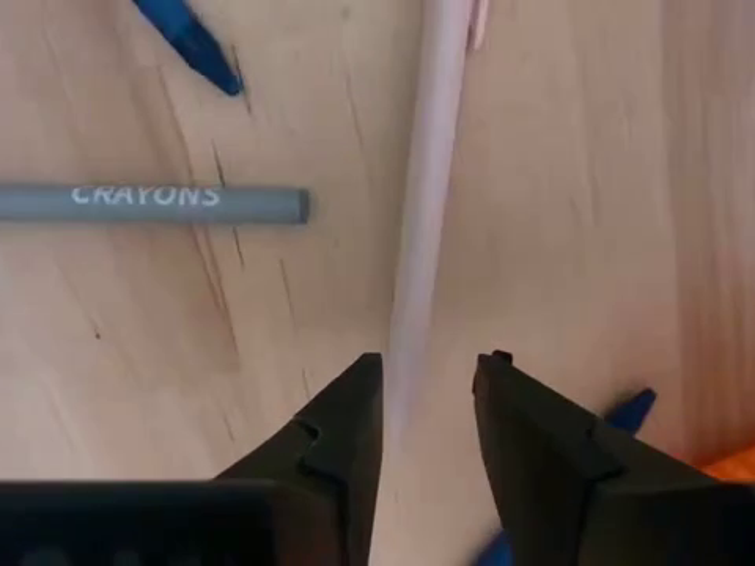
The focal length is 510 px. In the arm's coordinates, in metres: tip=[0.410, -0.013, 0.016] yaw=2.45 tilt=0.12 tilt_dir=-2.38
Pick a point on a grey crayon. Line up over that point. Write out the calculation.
Grey crayon: pixel (123, 200)
Going straight down, the gripper lands at: (427, 341)
Offset right in the picture ≈ -0.070 m
Offset up in the picture ≈ 0.036 m
Picture right, in the arm's axes = (cos(yaw), sin(yaw)) = (cos(2.45), sin(2.45)) = (-0.770, 0.638)
Picture up, in the arm's axes = (-sin(yaw), cos(yaw)) = (-0.638, -0.770)
Move = offset right × picture right + offset up × picture up = -0.070 × (-0.770, 0.638) + 0.036 × (-0.638, -0.770) = (0.031, -0.072) m
Target = tip + move = (0.410, -0.013) + (0.031, -0.072) = (0.441, -0.085) m
Distance to move = √(0.031² + (-0.072)²) = 0.078 m
Lined up before moving (within 0.02 m)? 0.078 ≥ 0.02, so no
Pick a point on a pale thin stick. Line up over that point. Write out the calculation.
Pale thin stick: pixel (422, 236)
Going straight down, the gripper lands at: (427, 341)
Offset right in the picture ≈ -0.002 m
Offset up in the picture ≈ 0.027 m
Picture right, in the arm's axes = (cos(yaw), sin(yaw)) = (cos(2.45), sin(2.45)) = (-0.770, 0.638)
Picture up, in the arm's axes = (-sin(yaw), cos(yaw)) = (-0.638, -0.770)
Move = offset right × picture right + offset up × picture up = -0.002 × (-0.770, 0.638) + 0.027 × (-0.638, -0.770) = (-0.016, -0.022) m
Target = tip + move = (0.410, -0.013) + (-0.016, -0.022) = (0.394, -0.035) m
Distance to move = √((-0.016)² + (-0.022)²) = 0.027 m
Lined up before moving (within 0.02 m)? 0.027 ≥ 0.02, so no
